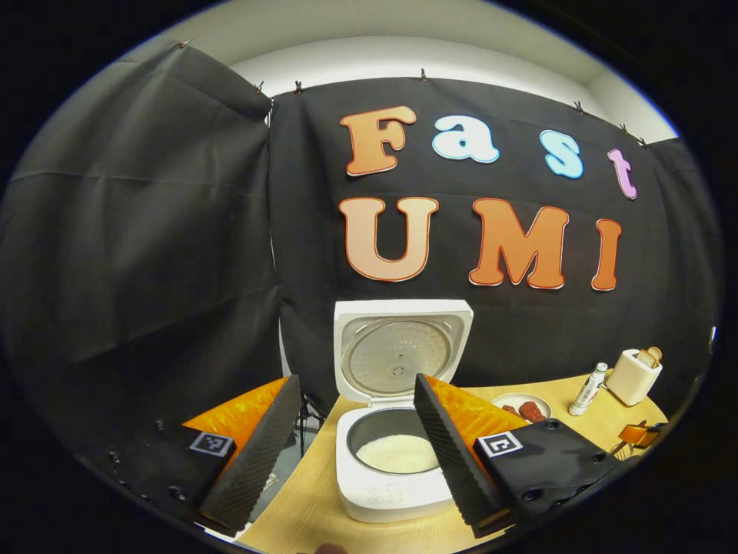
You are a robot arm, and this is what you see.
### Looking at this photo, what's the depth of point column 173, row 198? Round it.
The camera is 45 cm from point column 173, row 198.

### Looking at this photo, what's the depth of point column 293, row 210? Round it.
The camera is 89 cm from point column 293, row 210.

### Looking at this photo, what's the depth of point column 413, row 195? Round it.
The camera is 76 cm from point column 413, row 195.

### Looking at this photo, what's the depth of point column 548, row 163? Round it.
The camera is 62 cm from point column 548, row 163.

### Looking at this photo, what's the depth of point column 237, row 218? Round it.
The camera is 72 cm from point column 237, row 218.

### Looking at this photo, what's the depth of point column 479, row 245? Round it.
The camera is 73 cm from point column 479, row 245.

